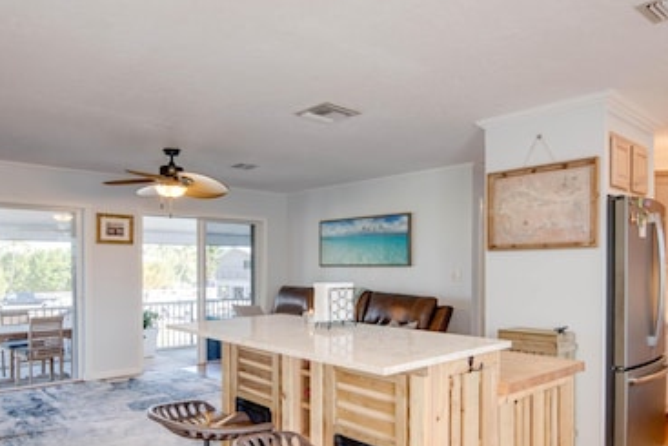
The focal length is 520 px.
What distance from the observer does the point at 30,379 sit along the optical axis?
5.63 meters

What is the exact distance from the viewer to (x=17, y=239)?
560 cm

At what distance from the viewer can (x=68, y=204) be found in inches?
233

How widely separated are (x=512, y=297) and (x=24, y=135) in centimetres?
426

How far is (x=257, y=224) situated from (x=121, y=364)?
2798mm

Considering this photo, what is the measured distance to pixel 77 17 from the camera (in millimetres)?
2437

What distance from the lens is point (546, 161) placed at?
3860mm

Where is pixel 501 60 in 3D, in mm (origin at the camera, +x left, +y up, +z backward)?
(-908, 871, -3016)

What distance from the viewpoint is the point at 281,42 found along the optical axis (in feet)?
9.03

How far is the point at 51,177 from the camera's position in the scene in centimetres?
583

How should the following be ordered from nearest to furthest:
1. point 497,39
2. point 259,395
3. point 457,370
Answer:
point 457,370
point 259,395
point 497,39

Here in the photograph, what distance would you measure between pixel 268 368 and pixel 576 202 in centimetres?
254

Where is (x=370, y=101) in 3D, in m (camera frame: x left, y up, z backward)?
(-0.24, 0.82, -3.69)

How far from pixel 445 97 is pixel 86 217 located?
4451 millimetres

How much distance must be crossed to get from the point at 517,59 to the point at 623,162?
1382mm

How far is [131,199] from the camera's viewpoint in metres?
6.38

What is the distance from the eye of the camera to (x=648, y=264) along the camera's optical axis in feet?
12.2

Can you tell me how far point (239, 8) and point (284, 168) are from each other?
369 cm

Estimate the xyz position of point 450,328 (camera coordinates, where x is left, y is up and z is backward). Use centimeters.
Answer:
(-130, -121, -585)

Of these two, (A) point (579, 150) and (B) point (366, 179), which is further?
(B) point (366, 179)

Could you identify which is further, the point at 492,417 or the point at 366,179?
the point at 366,179

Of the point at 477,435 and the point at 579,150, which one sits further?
the point at 579,150

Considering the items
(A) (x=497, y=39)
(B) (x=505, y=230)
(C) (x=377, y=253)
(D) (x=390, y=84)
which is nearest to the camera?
(A) (x=497, y=39)
